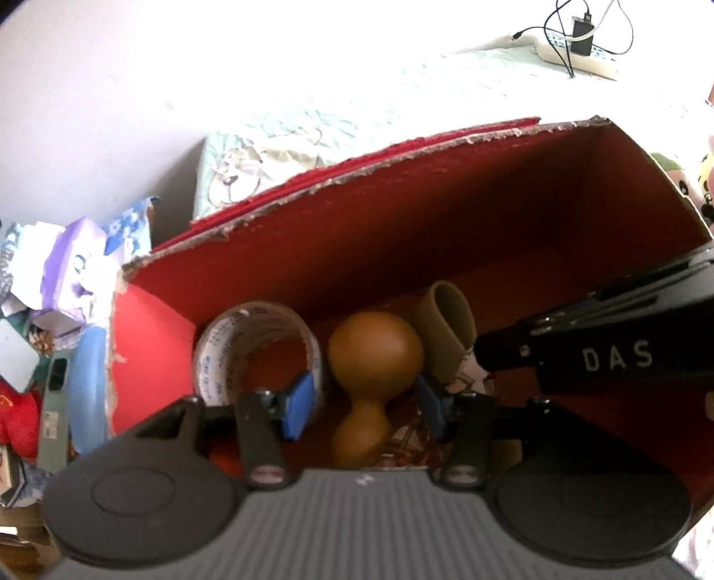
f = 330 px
- Of the surface at column 106, row 199 and the surface at column 479, row 151, which one is farther from the camera?
A: the surface at column 479, row 151
B: the surface at column 106, row 199
- B
- 54 cm — is the surface at column 250, row 184 closer than that to the camera?
A: No
B: Yes
- B
- Now find how far the surface at column 124, row 252 is from the surface at column 301, row 447.
A: 34.7 cm
B: 17.5 cm
- A
- Of the two, the surface at column 362, row 408 and the surface at column 448, row 275, which is closest to the camera?
A: the surface at column 448, row 275
B: the surface at column 362, row 408
- B
- What's the z-distance of the surface at column 124, row 252 from the camera?
A: 51.7 cm
B: 77.7 cm
C: 22.8 cm
D: 34.3 cm
- D
- What's the distance from my viewpoint to the surface at column 301, row 447?
A: 19.6 cm
B: 12.7 cm
C: 8.2 cm
- A
